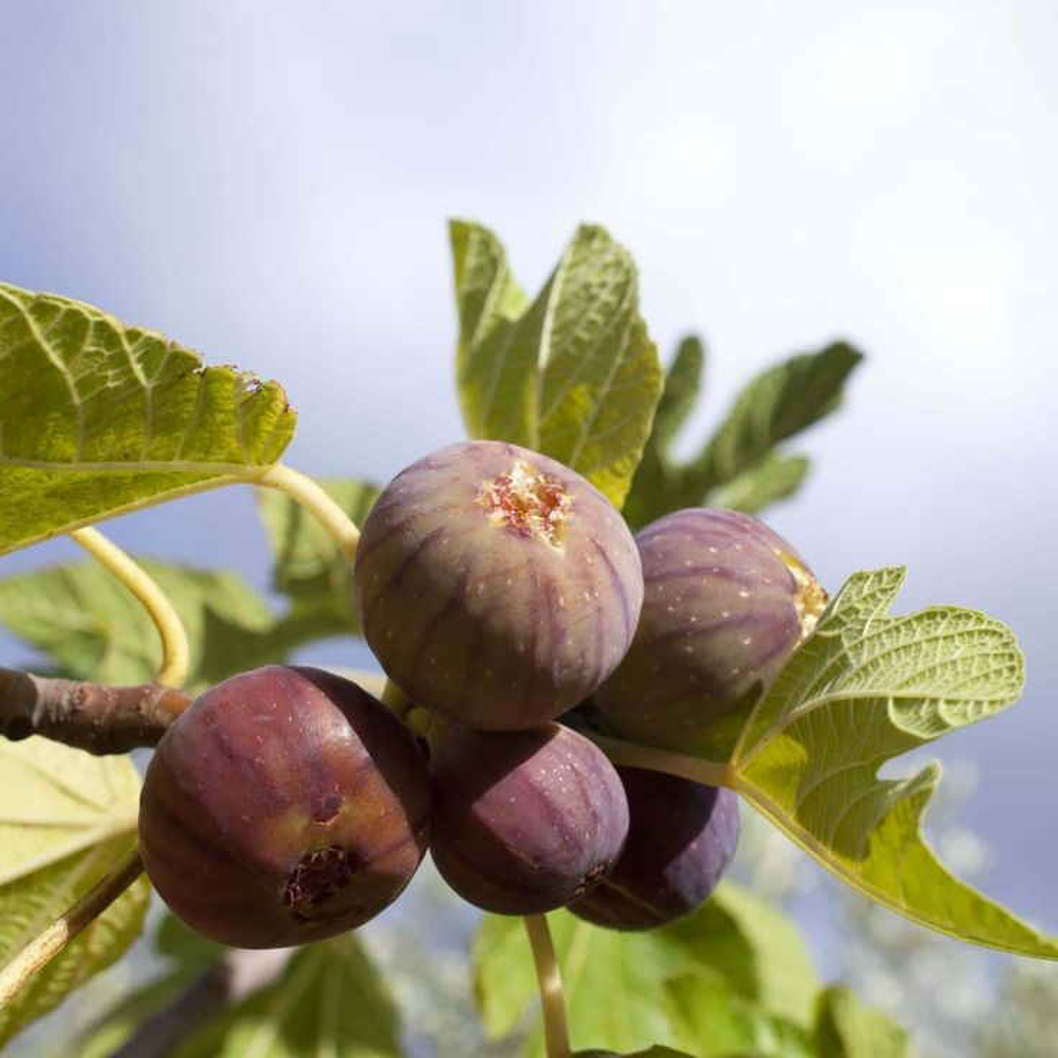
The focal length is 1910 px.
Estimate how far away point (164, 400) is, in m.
0.324
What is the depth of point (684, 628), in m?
0.336
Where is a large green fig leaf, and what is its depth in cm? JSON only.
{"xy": [871, 726], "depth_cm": 33.1}
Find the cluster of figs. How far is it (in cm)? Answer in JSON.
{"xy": [496, 706], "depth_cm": 30.6}
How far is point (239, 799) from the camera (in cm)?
29.0
